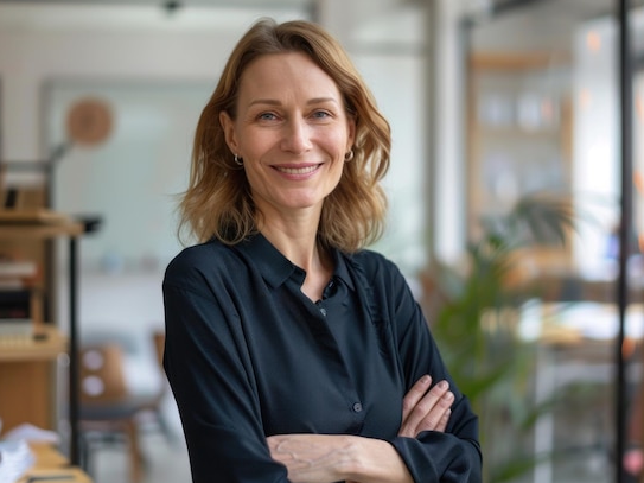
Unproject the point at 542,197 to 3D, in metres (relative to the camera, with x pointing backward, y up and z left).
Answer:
(-5.17, 0.20, -0.98)

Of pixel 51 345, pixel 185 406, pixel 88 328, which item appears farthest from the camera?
pixel 88 328

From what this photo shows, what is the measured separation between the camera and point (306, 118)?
1.72 metres

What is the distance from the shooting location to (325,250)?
1.88 m

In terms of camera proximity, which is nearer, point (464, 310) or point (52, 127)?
point (464, 310)

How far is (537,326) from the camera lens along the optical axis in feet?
16.1

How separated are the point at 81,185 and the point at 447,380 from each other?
252 inches

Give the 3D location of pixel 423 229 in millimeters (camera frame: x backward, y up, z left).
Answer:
(-6301, 64, -554)

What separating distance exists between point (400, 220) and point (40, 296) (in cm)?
287

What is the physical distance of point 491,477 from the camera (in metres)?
4.21

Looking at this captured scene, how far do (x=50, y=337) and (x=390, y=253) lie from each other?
2.57 meters

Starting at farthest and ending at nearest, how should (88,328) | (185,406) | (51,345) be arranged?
(88,328) > (51,345) > (185,406)

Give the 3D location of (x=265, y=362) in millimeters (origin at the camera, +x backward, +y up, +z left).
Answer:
(-1678, -175, 82)

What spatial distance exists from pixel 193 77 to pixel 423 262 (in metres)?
2.78

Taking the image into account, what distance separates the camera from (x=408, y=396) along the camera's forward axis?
6.08 ft

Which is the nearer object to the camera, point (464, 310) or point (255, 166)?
point (255, 166)

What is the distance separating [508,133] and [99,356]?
245 centimetres

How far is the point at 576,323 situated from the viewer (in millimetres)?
4786

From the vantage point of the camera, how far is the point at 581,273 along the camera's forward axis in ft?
15.7

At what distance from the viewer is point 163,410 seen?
767 centimetres

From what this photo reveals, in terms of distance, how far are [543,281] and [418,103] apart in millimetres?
1643

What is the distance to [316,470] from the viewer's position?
1.66 m

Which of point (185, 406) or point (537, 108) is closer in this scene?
point (185, 406)
